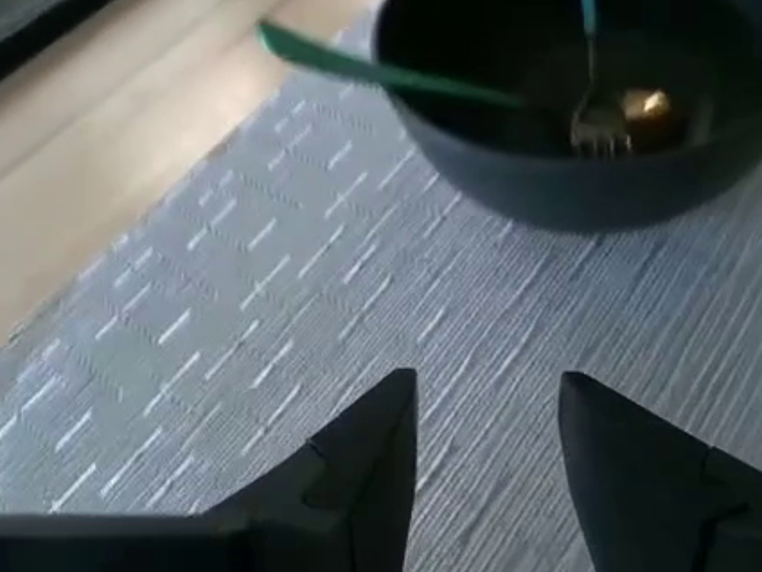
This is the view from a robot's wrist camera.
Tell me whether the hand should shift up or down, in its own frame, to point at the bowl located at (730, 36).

up

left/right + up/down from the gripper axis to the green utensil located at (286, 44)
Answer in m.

0.055 to the left; 0.067 up

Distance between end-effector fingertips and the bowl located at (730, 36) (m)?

0.193

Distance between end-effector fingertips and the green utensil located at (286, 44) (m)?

0.118

